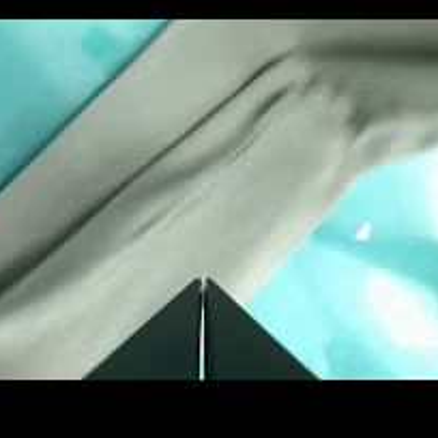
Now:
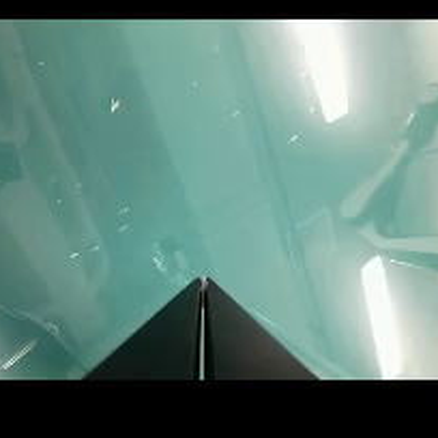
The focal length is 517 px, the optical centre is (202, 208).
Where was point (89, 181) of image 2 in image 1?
out of view
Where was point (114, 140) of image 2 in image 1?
out of view
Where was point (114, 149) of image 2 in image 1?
out of view
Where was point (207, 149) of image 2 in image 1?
out of view
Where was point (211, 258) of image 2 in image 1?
out of view
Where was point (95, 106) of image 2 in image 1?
out of view
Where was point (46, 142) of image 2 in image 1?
out of view
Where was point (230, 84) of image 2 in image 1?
out of view
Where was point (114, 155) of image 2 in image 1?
out of view
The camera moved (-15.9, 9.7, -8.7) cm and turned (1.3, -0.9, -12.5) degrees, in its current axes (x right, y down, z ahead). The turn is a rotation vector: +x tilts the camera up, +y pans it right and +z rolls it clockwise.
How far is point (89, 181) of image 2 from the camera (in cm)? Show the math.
In image 1: out of view, so can't triangulate
Depth by eye ≈ 31.1 cm
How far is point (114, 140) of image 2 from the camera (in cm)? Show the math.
In image 1: out of view, so can't triangulate
Depth by eye ≈ 31.3 cm
